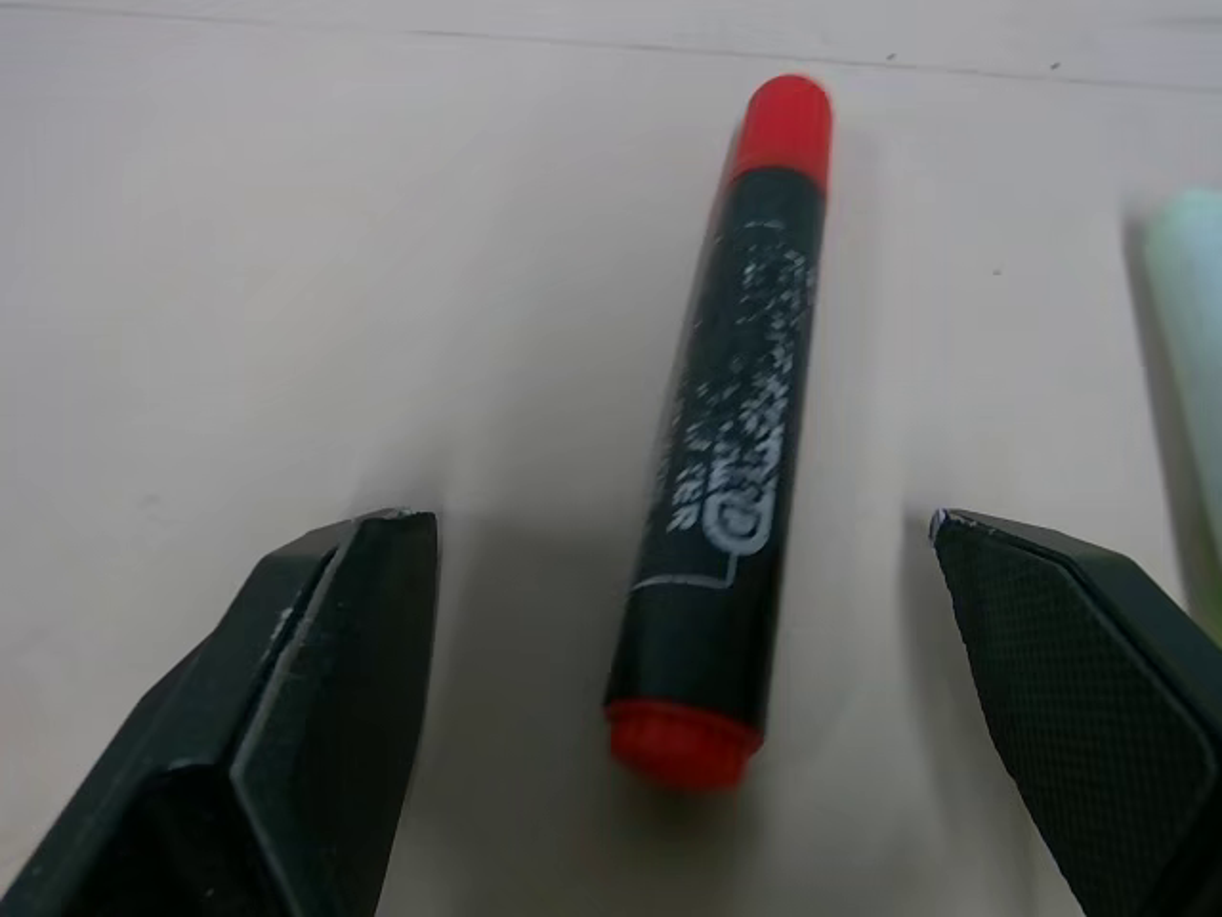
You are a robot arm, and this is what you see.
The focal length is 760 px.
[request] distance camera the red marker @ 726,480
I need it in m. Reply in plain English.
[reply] The distance between the lens and the red marker @ 726,480 is 0.092 m.
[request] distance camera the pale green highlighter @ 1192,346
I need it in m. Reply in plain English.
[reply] The distance between the lens and the pale green highlighter @ 1192,346 is 0.124 m.
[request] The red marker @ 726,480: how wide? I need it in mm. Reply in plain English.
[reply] The red marker @ 726,480 is roughly 18 mm across.
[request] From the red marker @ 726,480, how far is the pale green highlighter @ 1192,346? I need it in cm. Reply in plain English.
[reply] Between the red marker @ 726,480 and the pale green highlighter @ 1192,346, the distance is 9.2 cm.
